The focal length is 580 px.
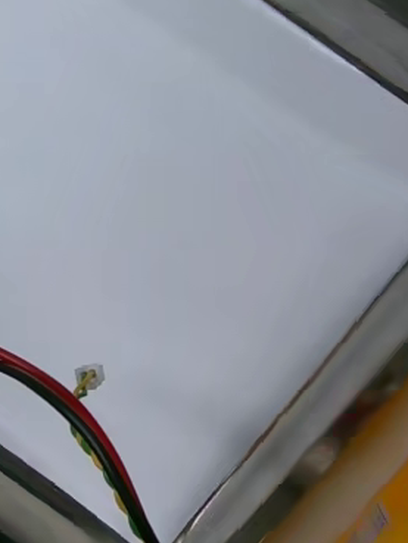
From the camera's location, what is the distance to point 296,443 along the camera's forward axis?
215 millimetres

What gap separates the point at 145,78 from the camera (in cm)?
22.2

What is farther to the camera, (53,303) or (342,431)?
(53,303)

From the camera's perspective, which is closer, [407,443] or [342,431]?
[342,431]

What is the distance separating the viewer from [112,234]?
233 mm

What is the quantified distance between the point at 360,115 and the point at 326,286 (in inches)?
2.44

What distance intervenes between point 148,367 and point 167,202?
0.223 ft

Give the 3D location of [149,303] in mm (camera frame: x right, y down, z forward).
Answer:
(-22, 14, 236)

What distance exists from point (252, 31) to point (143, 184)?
6.6cm

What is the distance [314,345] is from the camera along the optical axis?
9.07 inches

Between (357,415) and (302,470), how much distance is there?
2.9 centimetres

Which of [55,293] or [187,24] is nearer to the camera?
[187,24]

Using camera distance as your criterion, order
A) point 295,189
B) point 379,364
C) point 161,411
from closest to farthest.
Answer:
point 379,364 → point 295,189 → point 161,411

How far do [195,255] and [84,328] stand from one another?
0.056 metres

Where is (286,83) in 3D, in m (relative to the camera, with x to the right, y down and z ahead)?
(0.029, -0.066, 0.217)

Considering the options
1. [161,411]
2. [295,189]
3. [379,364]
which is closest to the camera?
[379,364]

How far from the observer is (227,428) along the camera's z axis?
241 mm

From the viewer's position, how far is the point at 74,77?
22.5 centimetres

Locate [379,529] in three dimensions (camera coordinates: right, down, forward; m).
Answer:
(0.058, 0.086, 0.186)

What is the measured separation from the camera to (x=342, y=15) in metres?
0.199

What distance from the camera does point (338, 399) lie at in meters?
0.210

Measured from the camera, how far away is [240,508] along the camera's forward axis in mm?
223

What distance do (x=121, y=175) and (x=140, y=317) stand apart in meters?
0.056
